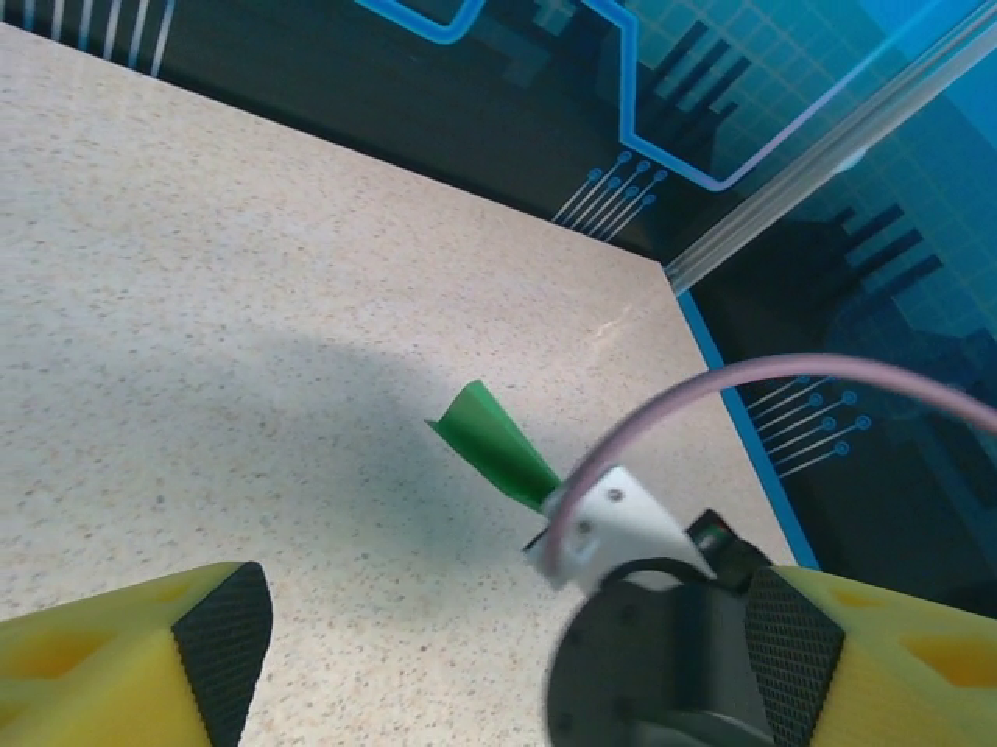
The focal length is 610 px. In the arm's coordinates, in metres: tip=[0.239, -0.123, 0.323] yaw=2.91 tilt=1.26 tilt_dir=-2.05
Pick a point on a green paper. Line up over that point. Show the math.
Green paper: at (535, 483)
Spot straight below the gripper: below the picture
Gap right in the picture ≈ 0.151 m
Gap up in the picture ≈ 0.155 m
Picture right, in the arm's axes = (cos(yaw), sin(yaw)) = (cos(2.91), sin(2.91)) = (-0.973, 0.230)
Picture up, in the arm's axes = (-sin(yaw), cos(yaw)) = (-0.230, -0.973)
Move = gap right × picture right + gap up × picture up = 0.151 × (-0.973, 0.230) + 0.155 × (-0.230, -0.973) = (-0.183, -0.116) m
New position = tip + move = (0.239, -0.123) + (-0.183, -0.116) = (0.056, -0.239) m
Distance to move = √((-0.183)² + (-0.116)²) = 0.217 m
Lined up before the move (within 0.02 m)? 0.217 ≥ 0.02, so no
